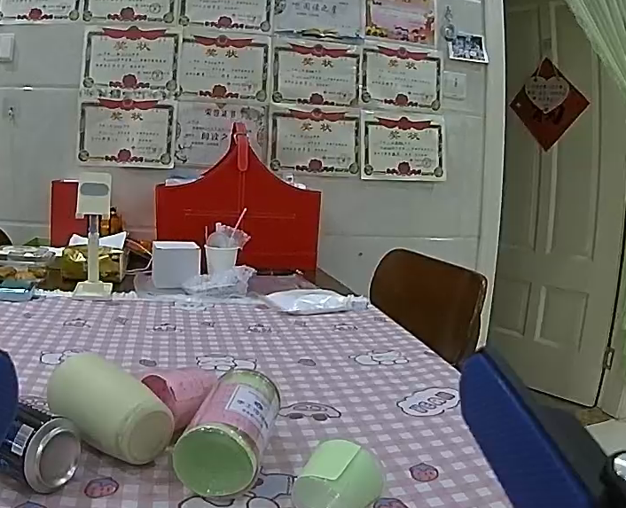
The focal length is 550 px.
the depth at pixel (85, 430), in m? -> 0.421 m
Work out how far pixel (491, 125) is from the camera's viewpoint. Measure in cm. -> 168.6 cm
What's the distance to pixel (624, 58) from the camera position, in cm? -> 176.2 cm
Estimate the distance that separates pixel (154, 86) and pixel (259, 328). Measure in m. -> 0.869 m
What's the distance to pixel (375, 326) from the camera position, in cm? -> 91.8 cm
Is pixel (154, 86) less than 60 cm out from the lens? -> No
